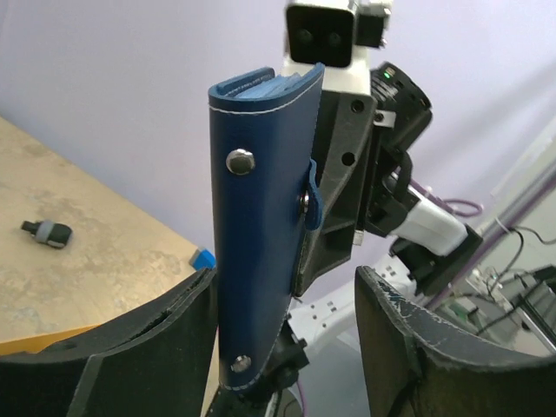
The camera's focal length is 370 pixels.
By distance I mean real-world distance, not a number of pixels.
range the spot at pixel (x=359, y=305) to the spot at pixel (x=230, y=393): 50.6 centimeters
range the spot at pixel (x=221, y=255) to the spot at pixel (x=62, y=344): 4.8 centimeters
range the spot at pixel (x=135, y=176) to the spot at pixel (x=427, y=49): 66.1 centimeters
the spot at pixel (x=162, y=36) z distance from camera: 74.2 centimeters
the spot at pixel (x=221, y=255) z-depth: 11.6 centimeters
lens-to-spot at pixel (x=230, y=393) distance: 56.5 centimeters
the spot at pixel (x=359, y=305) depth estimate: 13.3 centimeters
